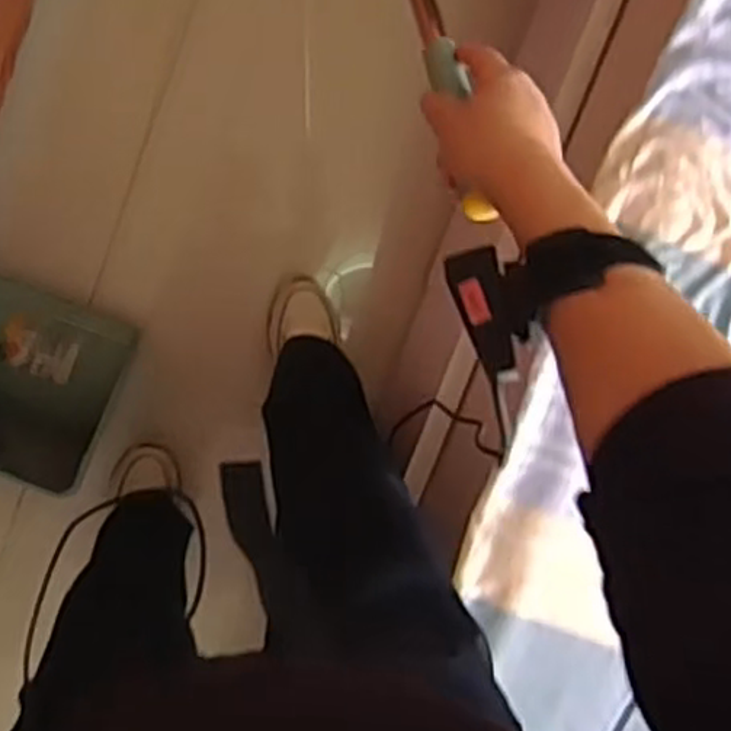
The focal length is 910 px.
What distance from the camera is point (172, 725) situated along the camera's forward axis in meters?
0.517

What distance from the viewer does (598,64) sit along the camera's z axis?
97.2cm

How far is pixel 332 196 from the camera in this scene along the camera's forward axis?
5.996ft

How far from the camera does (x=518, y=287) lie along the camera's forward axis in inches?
19.39

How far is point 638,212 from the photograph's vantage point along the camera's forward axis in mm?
833

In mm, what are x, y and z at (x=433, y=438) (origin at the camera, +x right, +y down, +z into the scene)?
(66, 74, 1027)

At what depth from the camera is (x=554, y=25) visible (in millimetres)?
1119

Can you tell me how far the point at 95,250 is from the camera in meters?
1.224

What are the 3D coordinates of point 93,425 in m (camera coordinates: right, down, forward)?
(-0.349, 0.074, 1.133)

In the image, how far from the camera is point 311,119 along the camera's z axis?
5.749 ft

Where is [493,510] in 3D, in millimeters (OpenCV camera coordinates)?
(107, 126, 872)

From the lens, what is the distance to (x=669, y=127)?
823 mm

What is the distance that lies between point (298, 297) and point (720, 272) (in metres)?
0.531
